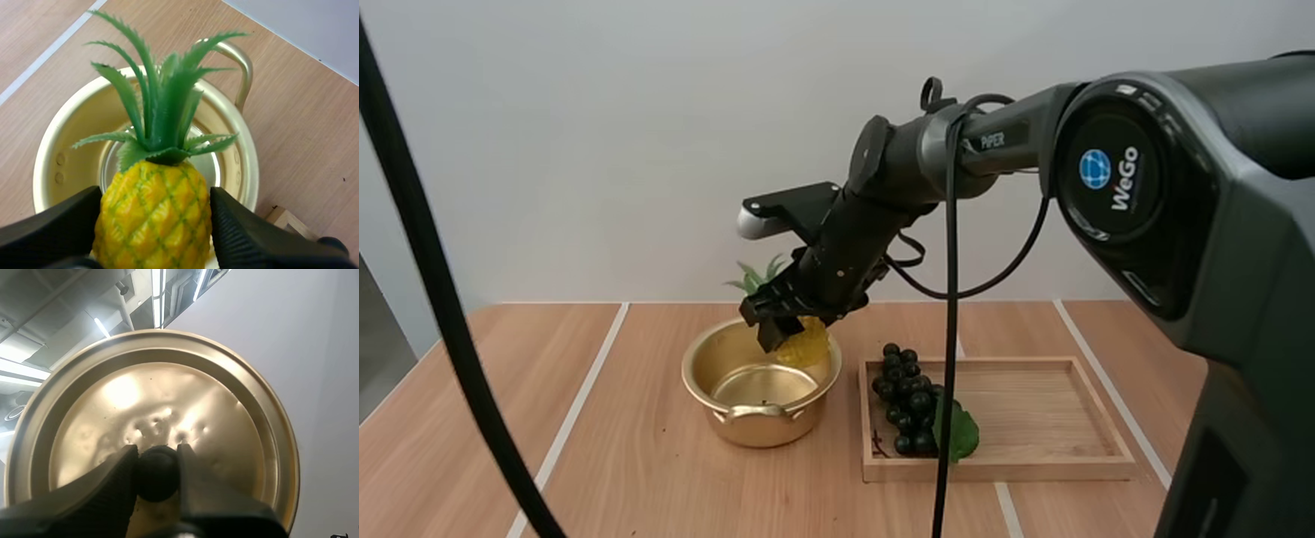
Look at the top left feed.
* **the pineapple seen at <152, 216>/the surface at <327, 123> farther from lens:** surface at <327, 123>
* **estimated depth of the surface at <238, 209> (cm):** 9
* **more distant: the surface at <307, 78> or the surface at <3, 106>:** surface at <3, 106>
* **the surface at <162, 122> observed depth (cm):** 10
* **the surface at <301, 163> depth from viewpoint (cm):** 21
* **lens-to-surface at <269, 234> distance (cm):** 7
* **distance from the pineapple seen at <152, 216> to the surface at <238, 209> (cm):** 4
